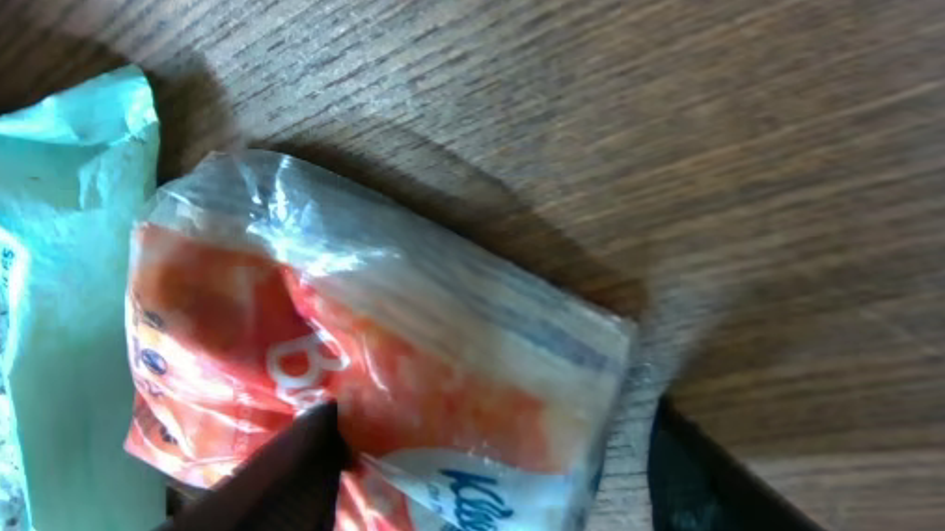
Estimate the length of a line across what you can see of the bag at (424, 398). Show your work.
True span: about 7.2 cm
Edge pixels: (131, 273), (597, 472)
Span in pixels = sqrt((597 - 131)^2 + (472 - 273)^2) = 507 px
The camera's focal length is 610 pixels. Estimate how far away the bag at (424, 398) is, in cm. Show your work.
Distance = focal length * true span / span in pixels = 610 * 7.2 / 507 = 8.7 cm
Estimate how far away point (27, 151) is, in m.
0.093
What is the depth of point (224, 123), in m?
0.104
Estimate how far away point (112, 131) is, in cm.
9.6
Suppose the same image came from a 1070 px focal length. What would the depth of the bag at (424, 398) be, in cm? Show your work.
Distance = focal length * true span / span in pixels = 1070 * 7.2 / 507 = 15.2 cm
